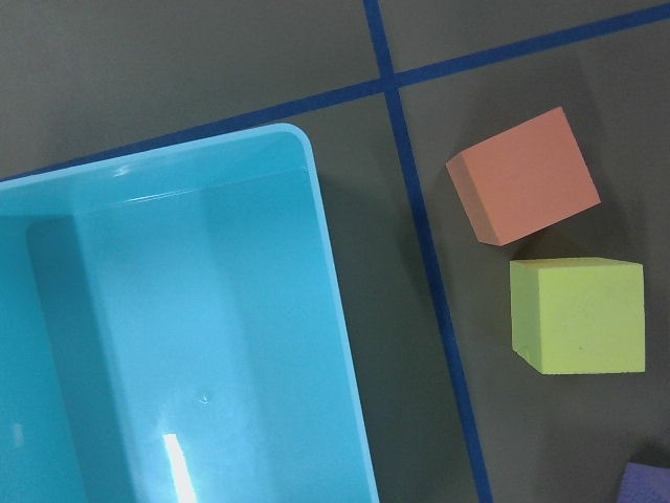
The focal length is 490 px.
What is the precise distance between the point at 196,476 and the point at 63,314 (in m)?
0.157

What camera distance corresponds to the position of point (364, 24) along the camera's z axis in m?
0.337

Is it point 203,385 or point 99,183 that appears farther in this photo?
point 203,385

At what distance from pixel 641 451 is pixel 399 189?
25.6 cm

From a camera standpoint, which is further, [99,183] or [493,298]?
[493,298]

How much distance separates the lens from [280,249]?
351 millimetres

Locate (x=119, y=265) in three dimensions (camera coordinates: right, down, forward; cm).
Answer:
(-15.9, 0.9, 35.9)

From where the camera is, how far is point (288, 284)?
1.155ft

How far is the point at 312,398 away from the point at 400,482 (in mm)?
90

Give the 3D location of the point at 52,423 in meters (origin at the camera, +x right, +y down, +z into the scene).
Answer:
(-0.208, 0.125, 0.356)

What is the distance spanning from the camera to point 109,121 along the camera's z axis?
1.161 feet

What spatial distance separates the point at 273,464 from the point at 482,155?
0.864 ft

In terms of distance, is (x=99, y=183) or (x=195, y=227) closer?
(x=99, y=183)

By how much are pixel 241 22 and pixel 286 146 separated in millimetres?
126

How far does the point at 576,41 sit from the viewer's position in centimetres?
32.9

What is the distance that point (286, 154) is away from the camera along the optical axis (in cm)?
30.0

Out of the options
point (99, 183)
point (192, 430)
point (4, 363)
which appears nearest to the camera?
point (99, 183)

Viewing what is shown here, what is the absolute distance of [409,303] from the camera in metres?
0.349

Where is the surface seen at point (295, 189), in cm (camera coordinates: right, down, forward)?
(-2.8, -4.6, 34.7)

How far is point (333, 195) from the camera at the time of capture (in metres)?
0.347

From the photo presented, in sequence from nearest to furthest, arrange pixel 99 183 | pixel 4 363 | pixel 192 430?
1. pixel 99 183
2. pixel 4 363
3. pixel 192 430

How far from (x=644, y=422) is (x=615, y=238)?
0.134 meters

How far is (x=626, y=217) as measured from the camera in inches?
13.21
